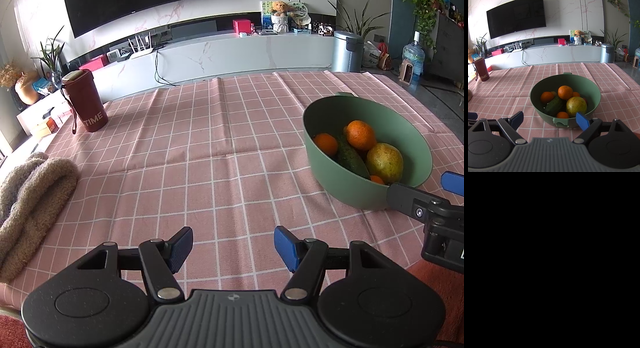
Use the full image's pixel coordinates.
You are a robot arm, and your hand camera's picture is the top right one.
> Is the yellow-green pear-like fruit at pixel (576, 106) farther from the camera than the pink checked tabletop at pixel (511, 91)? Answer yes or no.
No
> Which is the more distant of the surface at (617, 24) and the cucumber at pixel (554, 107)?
The surface at (617, 24)
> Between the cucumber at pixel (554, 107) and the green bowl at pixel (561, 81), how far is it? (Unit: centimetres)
~12.1 centimetres
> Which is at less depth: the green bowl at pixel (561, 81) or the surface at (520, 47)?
The green bowl at pixel (561, 81)
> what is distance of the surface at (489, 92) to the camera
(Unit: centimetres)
~42.9 centimetres
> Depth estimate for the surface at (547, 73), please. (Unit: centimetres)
~54.9 centimetres
